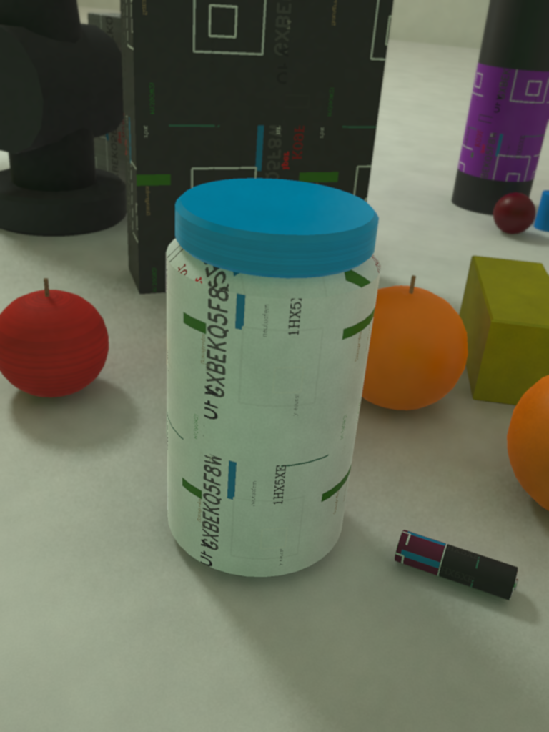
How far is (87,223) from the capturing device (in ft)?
2.150

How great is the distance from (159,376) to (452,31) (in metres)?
3.193

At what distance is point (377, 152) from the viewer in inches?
42.21

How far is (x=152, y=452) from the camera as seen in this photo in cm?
37.4

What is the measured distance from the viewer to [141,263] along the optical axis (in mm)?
539

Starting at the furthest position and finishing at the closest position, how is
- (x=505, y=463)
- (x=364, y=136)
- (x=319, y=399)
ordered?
(x=364, y=136) → (x=505, y=463) → (x=319, y=399)

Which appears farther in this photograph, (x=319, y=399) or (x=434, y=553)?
(x=434, y=553)

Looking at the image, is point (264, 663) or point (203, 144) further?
point (203, 144)

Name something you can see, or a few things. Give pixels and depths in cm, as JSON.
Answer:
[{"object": "block", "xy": [505, 327], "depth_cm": 41.7}, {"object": "jar", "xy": [265, 369], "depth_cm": 24.6}]

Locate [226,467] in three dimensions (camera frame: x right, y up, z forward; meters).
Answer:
(-0.018, -0.039, 0.269)

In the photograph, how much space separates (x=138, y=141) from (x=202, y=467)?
0.992ft

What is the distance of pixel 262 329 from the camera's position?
23.9 centimetres

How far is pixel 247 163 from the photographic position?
1.732ft

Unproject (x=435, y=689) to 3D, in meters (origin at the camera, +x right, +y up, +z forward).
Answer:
(0.059, -0.118, 0.259)

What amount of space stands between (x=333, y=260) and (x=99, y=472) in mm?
184

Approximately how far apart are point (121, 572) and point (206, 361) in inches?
4.25

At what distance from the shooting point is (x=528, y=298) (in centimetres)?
44.9

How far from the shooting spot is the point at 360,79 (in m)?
0.525
